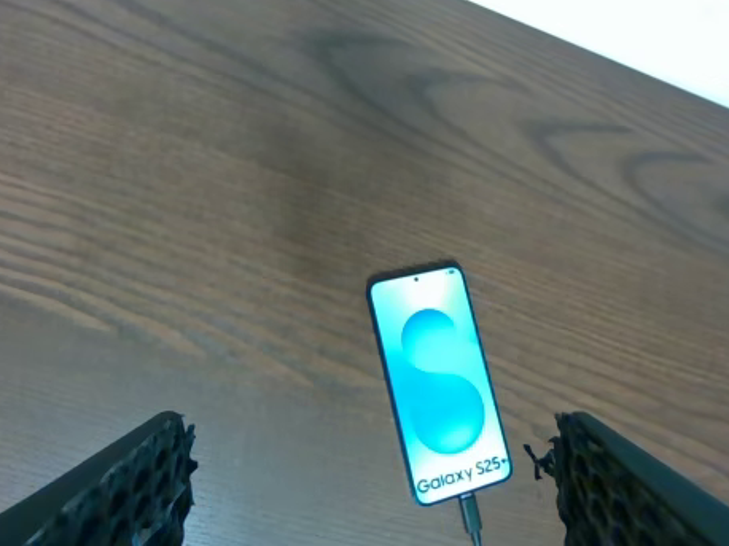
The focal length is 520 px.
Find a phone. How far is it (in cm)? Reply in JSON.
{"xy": [451, 432], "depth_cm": 35.9}
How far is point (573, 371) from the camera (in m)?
0.401
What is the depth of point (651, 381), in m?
0.415
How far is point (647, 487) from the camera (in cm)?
6.6
